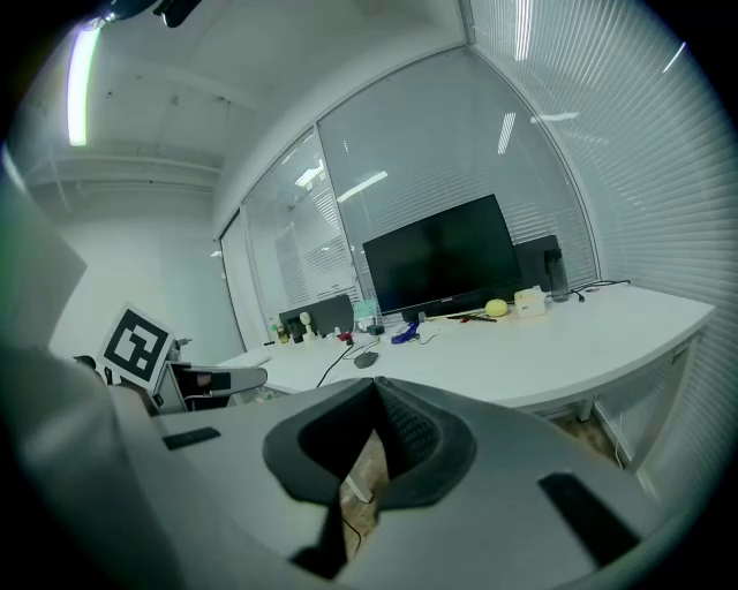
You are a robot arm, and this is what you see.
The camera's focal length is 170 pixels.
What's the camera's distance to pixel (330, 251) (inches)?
44.6 in

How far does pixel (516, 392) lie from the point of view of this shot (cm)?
22.6 cm

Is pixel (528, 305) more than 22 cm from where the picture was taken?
yep

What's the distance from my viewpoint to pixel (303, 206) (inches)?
47.3 in

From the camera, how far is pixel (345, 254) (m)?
1.073 m

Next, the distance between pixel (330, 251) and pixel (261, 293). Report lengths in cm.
108.6 cm

